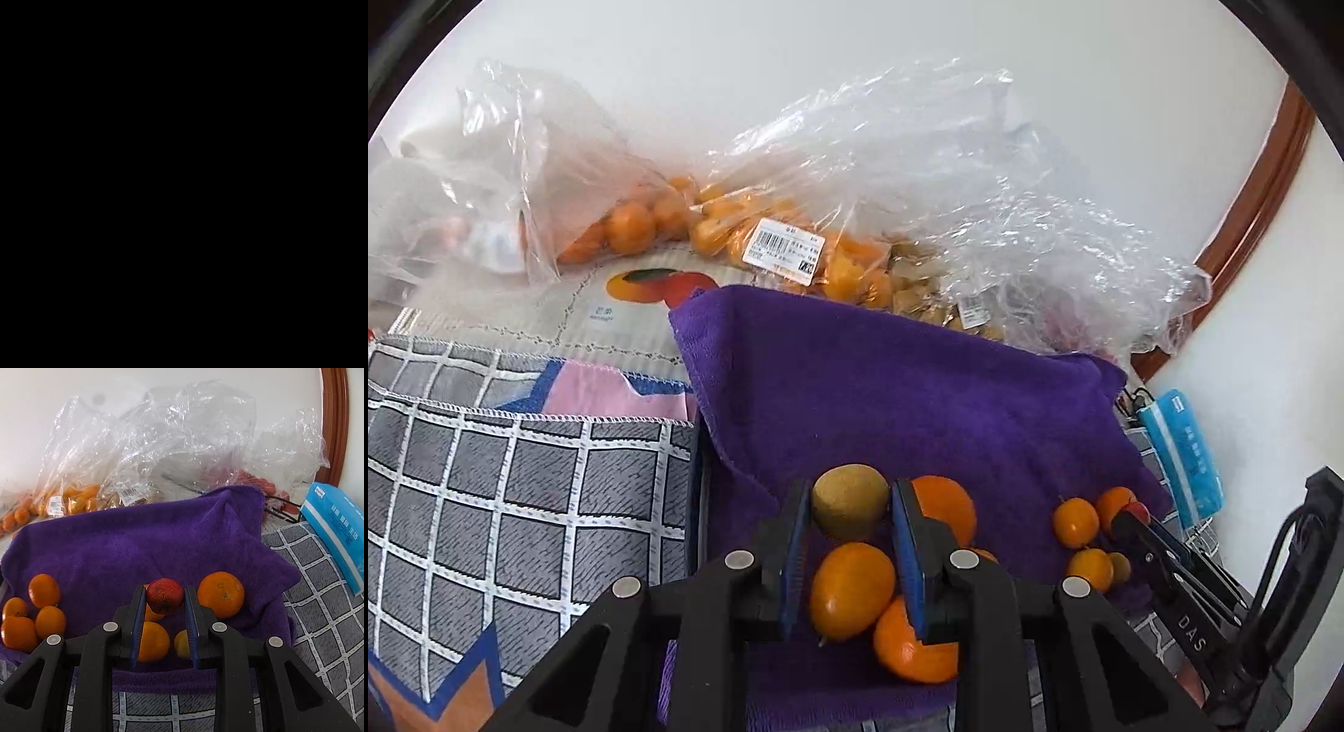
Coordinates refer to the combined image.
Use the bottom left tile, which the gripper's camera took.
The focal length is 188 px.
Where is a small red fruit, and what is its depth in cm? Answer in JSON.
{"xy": [164, 595], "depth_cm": 11.0}
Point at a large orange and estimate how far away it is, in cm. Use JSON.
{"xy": [221, 595], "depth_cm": 14.0}
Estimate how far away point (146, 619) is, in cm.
14.7
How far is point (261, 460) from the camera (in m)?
0.284
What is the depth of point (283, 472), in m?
0.281
